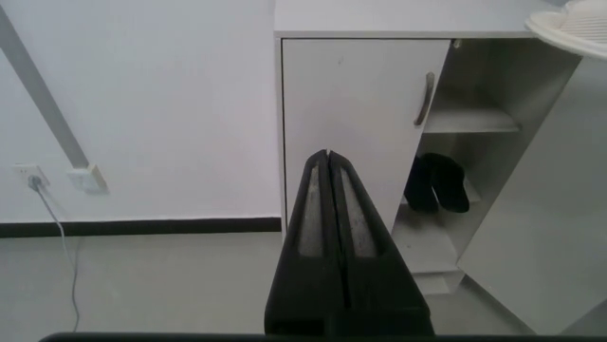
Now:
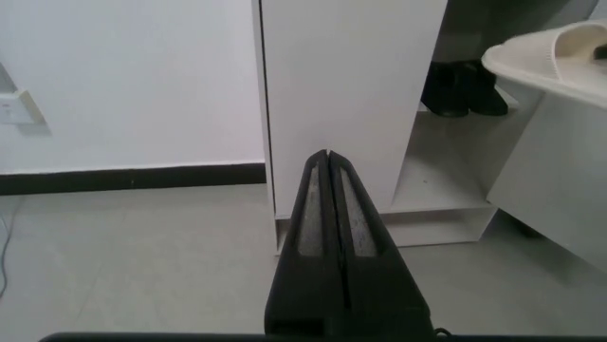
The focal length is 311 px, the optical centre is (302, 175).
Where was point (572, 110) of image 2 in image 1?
[512, 219]
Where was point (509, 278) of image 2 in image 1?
[473, 326]
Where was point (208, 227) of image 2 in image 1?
[233, 271]
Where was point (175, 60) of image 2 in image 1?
[213, 147]
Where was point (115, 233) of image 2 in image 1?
[158, 274]
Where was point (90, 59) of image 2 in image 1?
[147, 146]
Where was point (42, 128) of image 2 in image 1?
[104, 191]
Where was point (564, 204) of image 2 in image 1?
[509, 282]
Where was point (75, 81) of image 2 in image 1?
[134, 159]
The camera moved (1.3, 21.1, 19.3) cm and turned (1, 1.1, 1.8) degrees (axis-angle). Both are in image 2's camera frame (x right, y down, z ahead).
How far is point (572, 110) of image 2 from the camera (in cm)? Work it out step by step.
In image 1: (512, 219)
Lens distortion: small
With the camera's turn undone = (512, 219) rotated by (-1, -1.1, -1.8) degrees = (505, 217)
Parallax in y = 217 - 110 = 107 px
Pixels from centre = 217 - 175 = 42 px
Depth = (focal length * move down - pixels from centre * move ahead) / parallax = (311 * 21.1 - 42 * 19.3) / 107 = (6562.1 - 810.6) / 107 = 5751.5 / 107 = 53.8 cm
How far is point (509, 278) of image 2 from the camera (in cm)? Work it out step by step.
In image 1: (473, 326)
Lens distortion: small
With the camera's turn undone = (473, 326) rotated by (-1, -1.1, -1.8) degrees = (471, 326)
Parallax in y = 326 - 278 = 48 px
Pixels from centre = 326 - 175 = 151 px
Depth = (focal length * move down - pixels from centre * move ahead) / parallax = (311 * 21.1 - 151 * 19.3) / 48 = (6562.1 - 2914.3) / 48 = 3647.8 / 48 = 76.0 cm
